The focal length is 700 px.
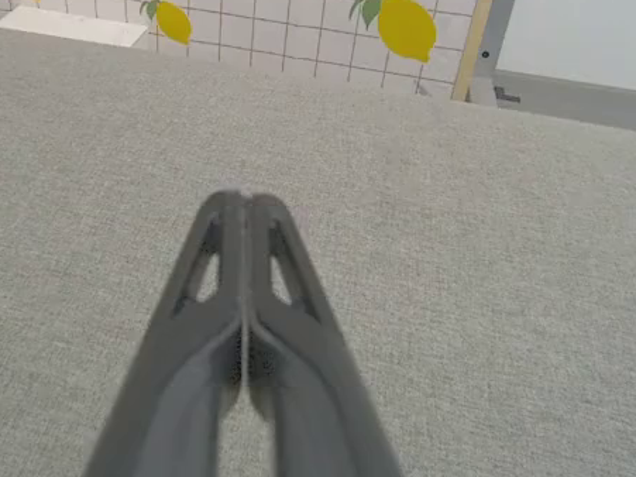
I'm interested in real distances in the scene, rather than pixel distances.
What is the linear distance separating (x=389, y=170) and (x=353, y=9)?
61.0cm

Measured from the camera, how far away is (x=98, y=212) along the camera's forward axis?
0.321 metres

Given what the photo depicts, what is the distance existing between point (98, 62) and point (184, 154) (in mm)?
139

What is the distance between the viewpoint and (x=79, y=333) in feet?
0.883

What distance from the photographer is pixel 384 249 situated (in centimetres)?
33.2

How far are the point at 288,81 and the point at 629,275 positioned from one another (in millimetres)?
232

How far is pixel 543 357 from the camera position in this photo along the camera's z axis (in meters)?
0.299

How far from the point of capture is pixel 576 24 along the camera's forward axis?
1.090 meters

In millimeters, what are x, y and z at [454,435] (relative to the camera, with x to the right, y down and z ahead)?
(47, 68, 265)

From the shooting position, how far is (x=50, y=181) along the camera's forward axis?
334 mm

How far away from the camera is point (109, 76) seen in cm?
43.5

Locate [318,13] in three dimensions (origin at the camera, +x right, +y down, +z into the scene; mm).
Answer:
(2, -310, 942)

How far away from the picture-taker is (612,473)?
0.266 metres

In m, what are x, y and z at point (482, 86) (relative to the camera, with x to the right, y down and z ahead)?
(0.256, -0.238, 1.110)

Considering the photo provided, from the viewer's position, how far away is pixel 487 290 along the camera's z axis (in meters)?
0.322

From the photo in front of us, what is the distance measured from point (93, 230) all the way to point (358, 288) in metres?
0.122

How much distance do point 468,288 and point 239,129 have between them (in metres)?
0.160
